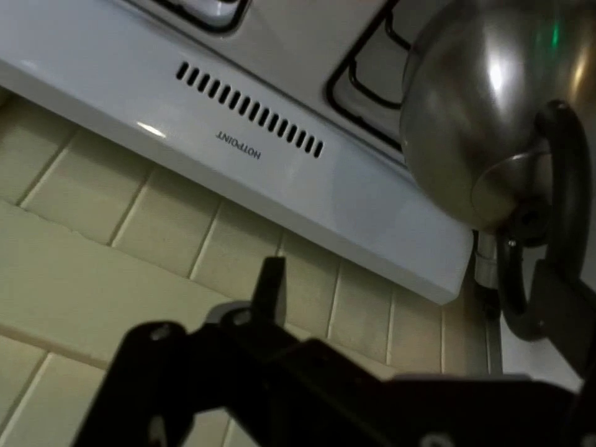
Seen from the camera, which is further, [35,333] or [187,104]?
[187,104]

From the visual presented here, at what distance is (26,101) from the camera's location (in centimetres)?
47.3

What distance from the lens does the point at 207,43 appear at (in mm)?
449

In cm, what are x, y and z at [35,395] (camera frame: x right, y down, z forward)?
(-20.5, 13.5, 36.6)

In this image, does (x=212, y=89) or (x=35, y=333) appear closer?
(x=35, y=333)

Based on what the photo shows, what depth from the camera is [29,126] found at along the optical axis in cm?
46.4

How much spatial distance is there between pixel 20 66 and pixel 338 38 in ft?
0.900

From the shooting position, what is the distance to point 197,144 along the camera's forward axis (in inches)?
17.13

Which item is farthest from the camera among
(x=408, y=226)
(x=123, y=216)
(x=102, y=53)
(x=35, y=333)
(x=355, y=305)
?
(x=355, y=305)

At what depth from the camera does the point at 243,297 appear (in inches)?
19.42

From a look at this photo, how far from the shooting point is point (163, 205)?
0.500 metres

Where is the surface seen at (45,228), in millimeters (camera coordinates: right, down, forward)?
(-228, 5, 424)

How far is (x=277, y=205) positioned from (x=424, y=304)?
0.286 metres

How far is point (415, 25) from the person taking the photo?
394 mm

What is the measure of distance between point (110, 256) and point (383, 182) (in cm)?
29.2

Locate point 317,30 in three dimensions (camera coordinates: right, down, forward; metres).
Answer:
(0.018, -0.176, 0.417)

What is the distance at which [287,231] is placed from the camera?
56.6 centimetres

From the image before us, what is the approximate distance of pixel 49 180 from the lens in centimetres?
45.0

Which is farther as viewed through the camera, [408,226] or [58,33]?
[408,226]

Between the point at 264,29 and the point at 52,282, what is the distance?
0.968 ft

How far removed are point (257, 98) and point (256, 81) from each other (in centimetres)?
1.8

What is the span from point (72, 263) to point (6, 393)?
114 mm

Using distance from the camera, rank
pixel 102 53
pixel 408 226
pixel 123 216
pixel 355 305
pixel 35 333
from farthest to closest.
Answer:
1. pixel 355 305
2. pixel 408 226
3. pixel 123 216
4. pixel 102 53
5. pixel 35 333
